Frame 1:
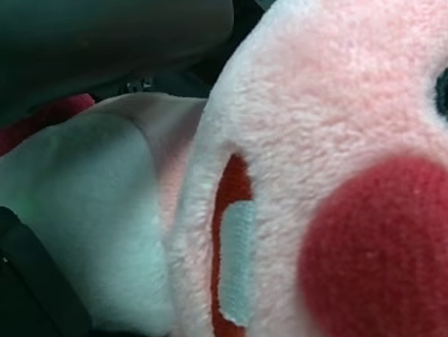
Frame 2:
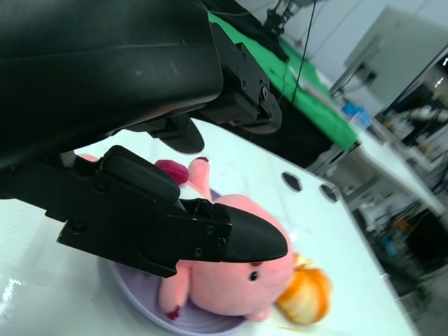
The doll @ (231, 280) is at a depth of 245 mm.
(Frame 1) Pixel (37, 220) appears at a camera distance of 87 mm.
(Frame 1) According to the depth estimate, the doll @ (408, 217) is 57 mm from the camera.
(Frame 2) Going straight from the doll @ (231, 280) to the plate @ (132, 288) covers 88 mm.
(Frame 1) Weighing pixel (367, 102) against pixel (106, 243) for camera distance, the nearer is pixel (367, 102).
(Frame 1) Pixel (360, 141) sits 62 mm from the camera.
